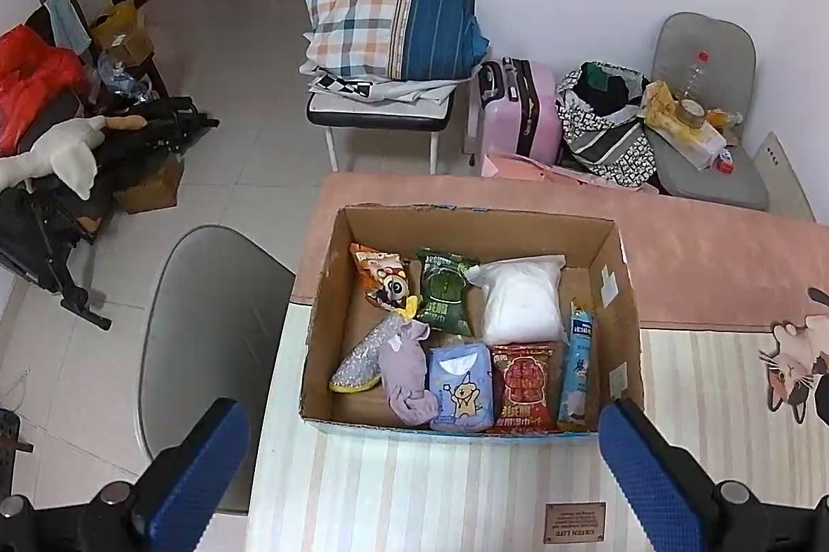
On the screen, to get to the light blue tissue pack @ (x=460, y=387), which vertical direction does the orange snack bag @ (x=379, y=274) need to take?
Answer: Down
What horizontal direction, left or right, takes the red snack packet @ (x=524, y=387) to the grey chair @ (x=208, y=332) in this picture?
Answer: Left
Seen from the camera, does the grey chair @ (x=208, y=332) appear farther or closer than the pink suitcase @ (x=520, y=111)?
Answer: Closer
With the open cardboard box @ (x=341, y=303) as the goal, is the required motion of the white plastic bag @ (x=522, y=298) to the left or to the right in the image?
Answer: Left
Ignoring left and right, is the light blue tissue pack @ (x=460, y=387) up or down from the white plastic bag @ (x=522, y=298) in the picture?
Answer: Down
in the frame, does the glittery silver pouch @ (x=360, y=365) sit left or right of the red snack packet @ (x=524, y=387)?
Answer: Left
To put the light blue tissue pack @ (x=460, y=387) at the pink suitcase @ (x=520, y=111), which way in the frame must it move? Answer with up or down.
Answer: Up
